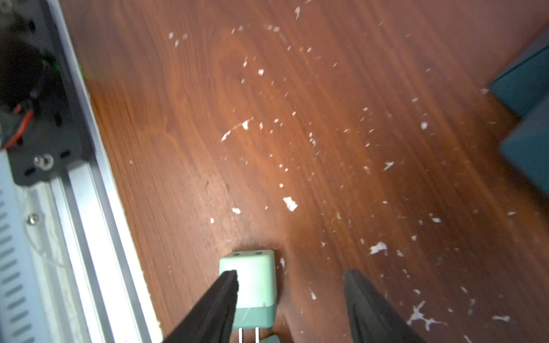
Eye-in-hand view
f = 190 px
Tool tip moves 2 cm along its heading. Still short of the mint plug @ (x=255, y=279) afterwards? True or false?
true
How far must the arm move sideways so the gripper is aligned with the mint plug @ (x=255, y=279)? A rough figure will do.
left: 1 in
